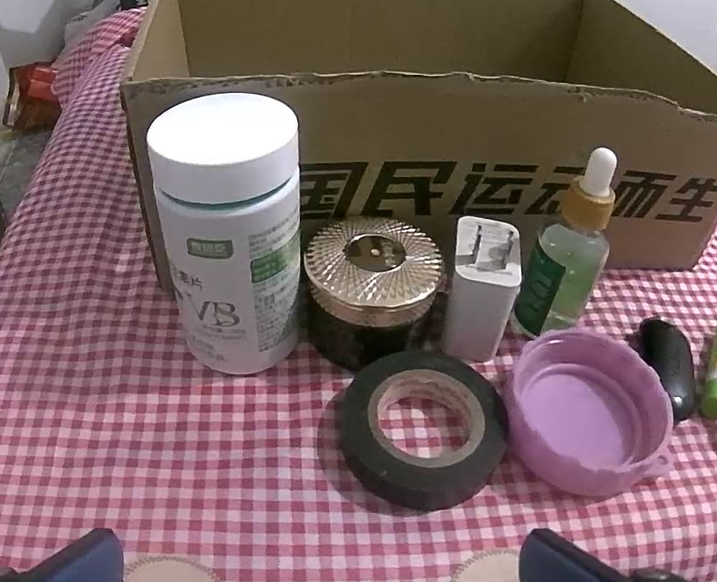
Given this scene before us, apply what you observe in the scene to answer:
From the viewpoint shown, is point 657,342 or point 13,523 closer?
point 13,523

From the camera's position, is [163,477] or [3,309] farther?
[3,309]

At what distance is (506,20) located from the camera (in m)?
0.435

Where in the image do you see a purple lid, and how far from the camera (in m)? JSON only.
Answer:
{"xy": [592, 419], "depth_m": 0.255}

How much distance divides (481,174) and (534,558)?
183mm

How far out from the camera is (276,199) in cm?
20.0

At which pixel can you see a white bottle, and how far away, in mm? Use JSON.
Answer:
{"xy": [229, 240], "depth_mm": 201}

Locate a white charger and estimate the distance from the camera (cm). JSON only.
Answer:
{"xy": [483, 299], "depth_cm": 24.7}

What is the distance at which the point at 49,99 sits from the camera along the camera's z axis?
1268mm

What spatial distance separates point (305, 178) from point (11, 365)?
16.2 cm

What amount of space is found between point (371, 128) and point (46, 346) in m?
0.180

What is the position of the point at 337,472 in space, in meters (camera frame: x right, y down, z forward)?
(-0.008, 0.071, 0.233)

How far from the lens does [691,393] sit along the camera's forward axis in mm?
266

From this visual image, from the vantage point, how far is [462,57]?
1.481 ft

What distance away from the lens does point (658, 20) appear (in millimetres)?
1903

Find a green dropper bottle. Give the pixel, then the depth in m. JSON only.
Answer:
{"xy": [563, 258], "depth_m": 0.256}

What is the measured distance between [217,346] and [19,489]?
10.2 cm

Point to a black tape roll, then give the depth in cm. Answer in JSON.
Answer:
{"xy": [422, 428], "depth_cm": 24.4}

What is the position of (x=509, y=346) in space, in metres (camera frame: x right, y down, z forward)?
(0.071, 0.025, 0.282)

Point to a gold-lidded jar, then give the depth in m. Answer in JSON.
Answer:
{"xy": [371, 290], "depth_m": 0.244}

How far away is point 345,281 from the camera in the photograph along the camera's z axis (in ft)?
0.805

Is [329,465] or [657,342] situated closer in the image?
[329,465]

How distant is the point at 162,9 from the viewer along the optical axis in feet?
1.003
